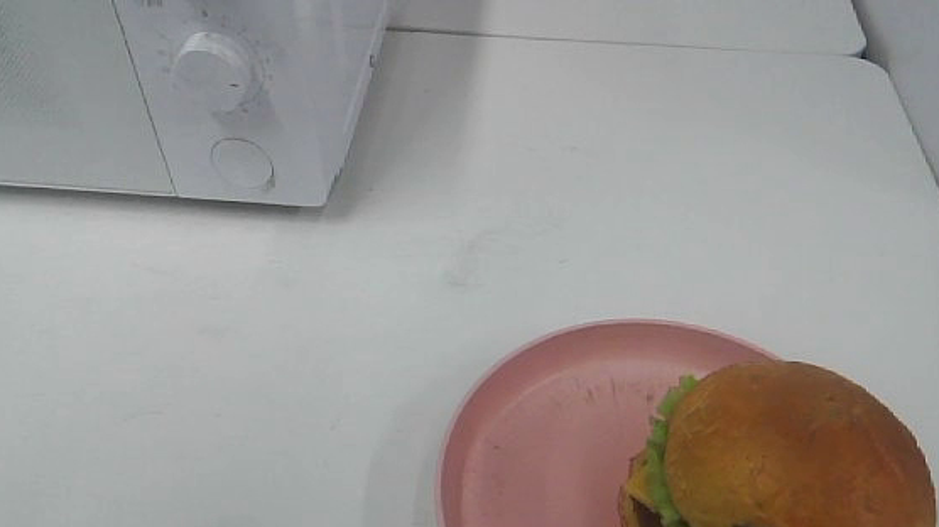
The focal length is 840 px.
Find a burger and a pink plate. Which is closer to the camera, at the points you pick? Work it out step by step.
Burger: at (782, 446), depth: about 31.2 cm
Pink plate: at (546, 434), depth: about 42.5 cm
Compare the depths: 31.2 < 42.5
Closer: burger
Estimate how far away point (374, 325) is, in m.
0.479
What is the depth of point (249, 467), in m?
0.417
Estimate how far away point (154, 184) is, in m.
0.513
